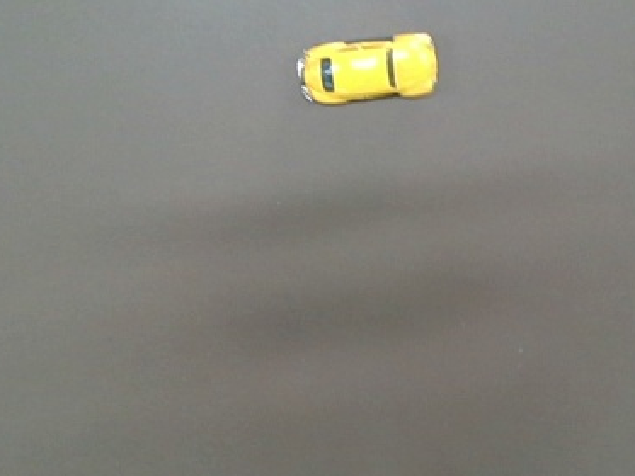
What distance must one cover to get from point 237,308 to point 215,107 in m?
0.179

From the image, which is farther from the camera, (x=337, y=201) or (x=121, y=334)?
(x=121, y=334)

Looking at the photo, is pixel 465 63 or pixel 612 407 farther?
pixel 612 407

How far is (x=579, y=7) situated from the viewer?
1.693ft

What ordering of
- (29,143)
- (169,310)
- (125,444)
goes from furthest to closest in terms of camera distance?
(125,444)
(169,310)
(29,143)

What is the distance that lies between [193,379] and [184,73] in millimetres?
279

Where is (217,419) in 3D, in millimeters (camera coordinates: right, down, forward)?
(-96, 174, 638)

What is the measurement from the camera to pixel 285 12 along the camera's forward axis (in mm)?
528

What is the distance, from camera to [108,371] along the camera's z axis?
24.69 inches

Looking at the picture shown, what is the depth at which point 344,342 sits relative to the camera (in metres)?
0.609

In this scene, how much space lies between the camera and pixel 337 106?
54.8cm

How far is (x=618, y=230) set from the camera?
56.7cm

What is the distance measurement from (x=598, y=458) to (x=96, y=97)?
22.69 inches

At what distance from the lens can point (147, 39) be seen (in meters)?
0.538

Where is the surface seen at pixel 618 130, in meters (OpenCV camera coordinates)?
(0.255, -0.092, 0.542)

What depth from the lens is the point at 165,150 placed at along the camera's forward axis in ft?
1.851

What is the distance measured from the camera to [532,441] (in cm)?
63.3

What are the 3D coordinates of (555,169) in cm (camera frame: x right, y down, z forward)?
(20.5, -5.9, 55.4)

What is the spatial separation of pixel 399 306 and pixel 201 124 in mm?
234

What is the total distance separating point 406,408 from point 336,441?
0.249 ft

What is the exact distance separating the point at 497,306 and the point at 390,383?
0.408 feet

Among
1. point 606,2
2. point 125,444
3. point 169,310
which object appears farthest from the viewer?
point 125,444
